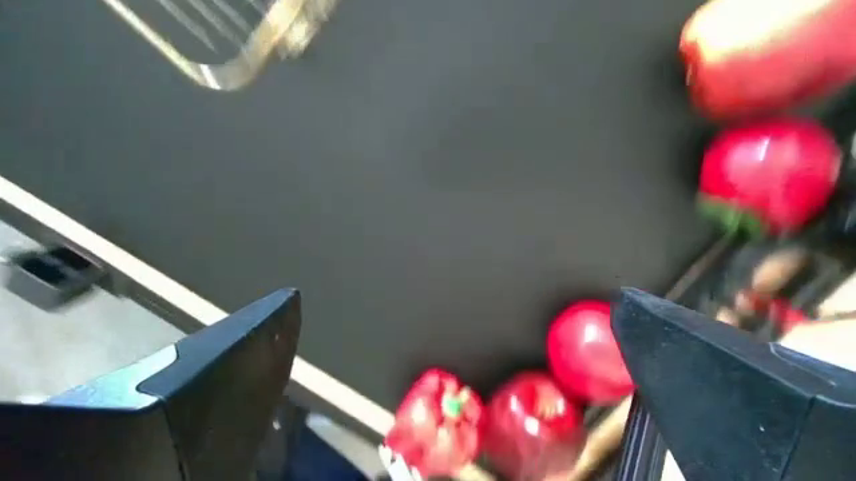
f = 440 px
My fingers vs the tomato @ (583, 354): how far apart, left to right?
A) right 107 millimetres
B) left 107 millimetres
A
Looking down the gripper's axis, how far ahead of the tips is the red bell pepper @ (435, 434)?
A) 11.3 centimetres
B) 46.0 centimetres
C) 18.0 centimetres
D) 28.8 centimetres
C
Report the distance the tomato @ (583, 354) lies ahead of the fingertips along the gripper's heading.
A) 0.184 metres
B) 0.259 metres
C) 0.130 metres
A
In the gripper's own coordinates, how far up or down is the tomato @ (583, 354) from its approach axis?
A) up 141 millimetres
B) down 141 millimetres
B
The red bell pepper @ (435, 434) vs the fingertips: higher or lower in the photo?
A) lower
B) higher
A
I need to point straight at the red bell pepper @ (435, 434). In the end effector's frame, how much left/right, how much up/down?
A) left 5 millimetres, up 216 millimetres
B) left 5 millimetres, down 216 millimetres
B
